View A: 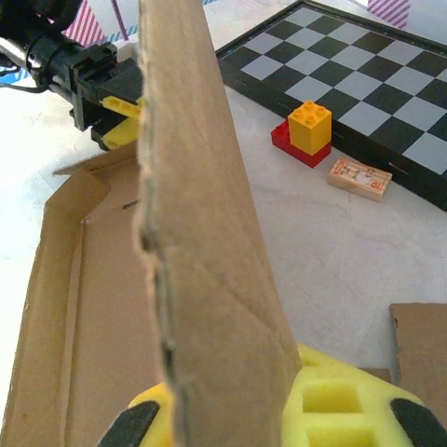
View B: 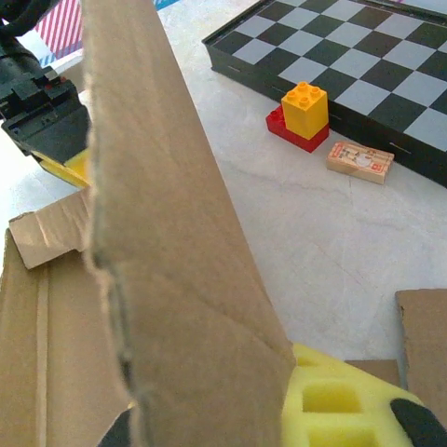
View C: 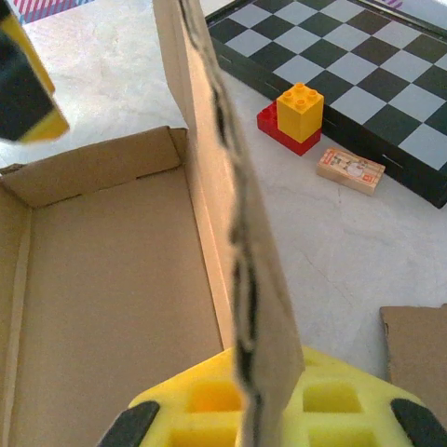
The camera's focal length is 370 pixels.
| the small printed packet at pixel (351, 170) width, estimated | 3.2 cm |
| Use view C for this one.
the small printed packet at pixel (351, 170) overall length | 5.9 cm |
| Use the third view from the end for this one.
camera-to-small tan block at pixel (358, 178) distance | 37.1 cm |
